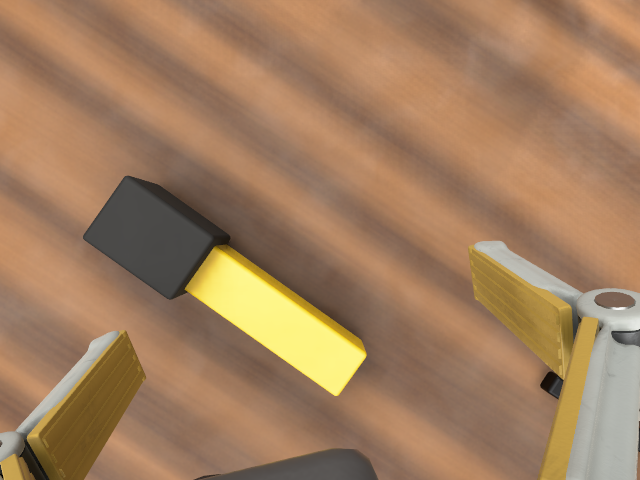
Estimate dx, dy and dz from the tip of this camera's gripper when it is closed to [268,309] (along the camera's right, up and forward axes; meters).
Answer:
(-0.017, -0.003, 0.023)

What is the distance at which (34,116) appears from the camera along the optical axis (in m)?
0.218

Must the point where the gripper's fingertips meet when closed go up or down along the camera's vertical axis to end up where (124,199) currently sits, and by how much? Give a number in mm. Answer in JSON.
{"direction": "up", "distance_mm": 49}

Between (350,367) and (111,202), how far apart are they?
0.440 feet

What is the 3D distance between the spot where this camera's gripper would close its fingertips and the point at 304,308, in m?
0.025

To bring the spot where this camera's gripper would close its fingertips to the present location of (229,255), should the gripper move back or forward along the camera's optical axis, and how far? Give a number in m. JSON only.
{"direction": "forward", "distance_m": 0.024}

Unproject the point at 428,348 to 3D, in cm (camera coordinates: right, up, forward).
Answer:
(5.9, -5.9, 21.9)

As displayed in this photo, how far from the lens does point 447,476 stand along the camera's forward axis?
22.0cm

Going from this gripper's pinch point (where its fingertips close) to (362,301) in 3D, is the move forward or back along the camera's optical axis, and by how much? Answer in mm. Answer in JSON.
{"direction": "forward", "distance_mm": 49}

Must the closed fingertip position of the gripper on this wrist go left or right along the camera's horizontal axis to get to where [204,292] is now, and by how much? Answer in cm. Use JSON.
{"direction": "left", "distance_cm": 4.8}

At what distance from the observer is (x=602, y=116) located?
0.217m

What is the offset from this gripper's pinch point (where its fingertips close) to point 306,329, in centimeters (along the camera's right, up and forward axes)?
(0.1, -1.2, 2.3)

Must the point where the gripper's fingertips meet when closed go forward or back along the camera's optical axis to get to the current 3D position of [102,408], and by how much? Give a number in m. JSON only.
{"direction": "back", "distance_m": 0.030}

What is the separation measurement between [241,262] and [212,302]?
0.023 m

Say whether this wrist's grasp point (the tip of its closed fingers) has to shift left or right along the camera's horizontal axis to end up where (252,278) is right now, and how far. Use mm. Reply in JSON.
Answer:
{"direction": "left", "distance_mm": 25}

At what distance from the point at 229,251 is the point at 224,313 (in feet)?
0.102

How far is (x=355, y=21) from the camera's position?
216 millimetres

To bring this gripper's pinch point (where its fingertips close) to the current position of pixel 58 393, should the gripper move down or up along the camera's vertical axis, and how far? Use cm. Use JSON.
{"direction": "down", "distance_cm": 1.8}

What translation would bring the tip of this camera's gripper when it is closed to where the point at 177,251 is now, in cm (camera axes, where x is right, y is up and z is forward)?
(-5.7, 2.5, 1.3)

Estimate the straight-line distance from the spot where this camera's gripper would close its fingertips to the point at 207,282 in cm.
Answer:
5.3
